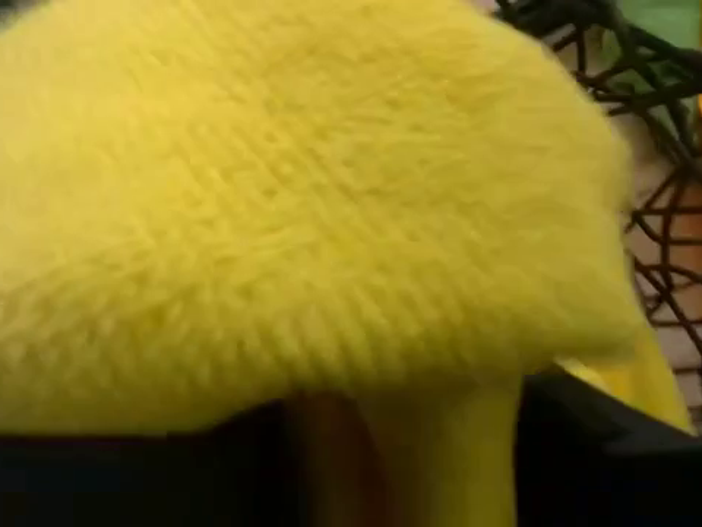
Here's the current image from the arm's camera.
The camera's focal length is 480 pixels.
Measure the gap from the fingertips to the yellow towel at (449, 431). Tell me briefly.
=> Looks like 0.047m.
